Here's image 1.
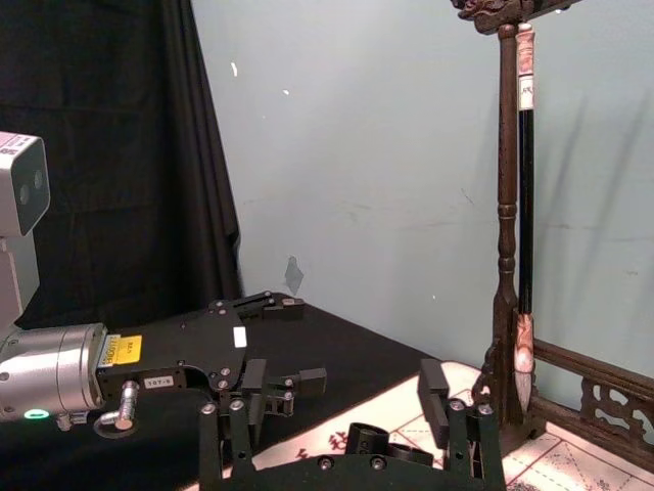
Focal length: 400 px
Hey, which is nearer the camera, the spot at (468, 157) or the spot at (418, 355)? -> It's the spot at (468, 157).
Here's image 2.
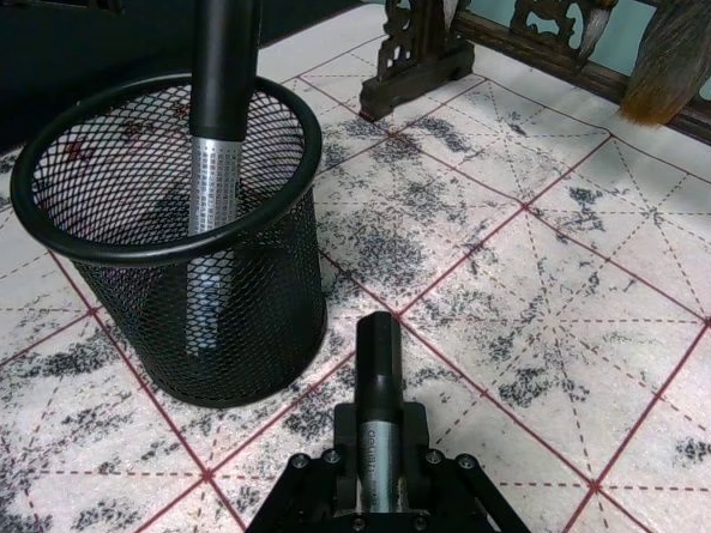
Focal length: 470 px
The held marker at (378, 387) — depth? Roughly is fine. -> Its depth is about 16 cm.
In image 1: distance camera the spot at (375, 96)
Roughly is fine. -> I'd say 52 cm.
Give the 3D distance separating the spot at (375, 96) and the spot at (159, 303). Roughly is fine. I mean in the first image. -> Close to 67 cm.
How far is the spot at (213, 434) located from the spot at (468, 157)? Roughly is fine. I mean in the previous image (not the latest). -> It comes to 39 cm.
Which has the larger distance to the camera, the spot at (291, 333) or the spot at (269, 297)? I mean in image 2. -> Looks like the spot at (291, 333).
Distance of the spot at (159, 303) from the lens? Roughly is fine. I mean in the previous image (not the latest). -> About 91 cm.
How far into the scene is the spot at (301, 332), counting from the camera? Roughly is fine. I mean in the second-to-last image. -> Looks like 61 cm.
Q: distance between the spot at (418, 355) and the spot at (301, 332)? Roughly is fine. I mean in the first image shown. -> Around 18 cm.
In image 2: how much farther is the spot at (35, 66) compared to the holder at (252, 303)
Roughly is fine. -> Around 21 cm, I think.
